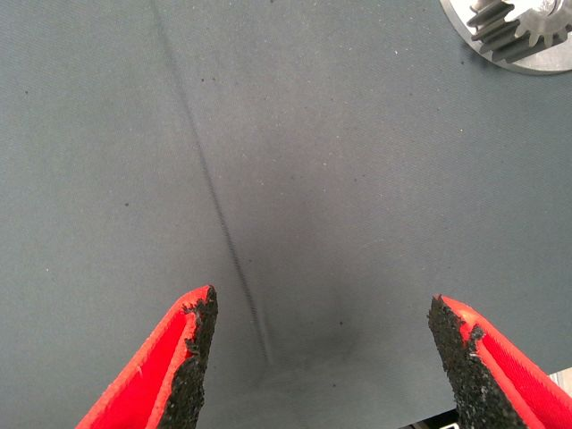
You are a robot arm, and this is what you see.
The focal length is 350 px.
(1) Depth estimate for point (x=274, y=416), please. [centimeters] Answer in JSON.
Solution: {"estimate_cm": 19.8}
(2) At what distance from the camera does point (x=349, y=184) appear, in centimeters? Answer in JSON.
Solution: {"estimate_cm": 18.5}
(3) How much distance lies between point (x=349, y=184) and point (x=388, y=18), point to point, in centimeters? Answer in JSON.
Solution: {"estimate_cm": 8.7}
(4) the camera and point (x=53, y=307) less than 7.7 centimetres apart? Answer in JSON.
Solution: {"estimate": false}
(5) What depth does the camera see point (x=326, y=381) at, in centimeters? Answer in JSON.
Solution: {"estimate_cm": 19.9}
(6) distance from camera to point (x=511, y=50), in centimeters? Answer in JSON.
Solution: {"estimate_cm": 17.3}
